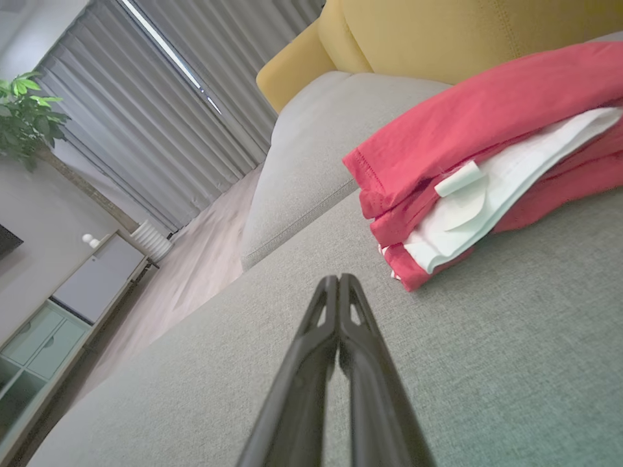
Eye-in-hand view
<question>Could you estimate how far the plant at (10, 117) is from the camera? No need to be exact. Tell me briefly.</question>
<answer>Close to 2.7 metres.</answer>
<question>Could you estimate how far the point at (93, 179) is from the camera? No need to be exact. Tell me briefly.</question>
<answer>Close to 3.6 metres.</answer>
<question>Could you estimate how far the point at (33, 113) is from the camera? No need to be exact. Tell me briefly.</question>
<answer>Close to 2.8 metres.</answer>
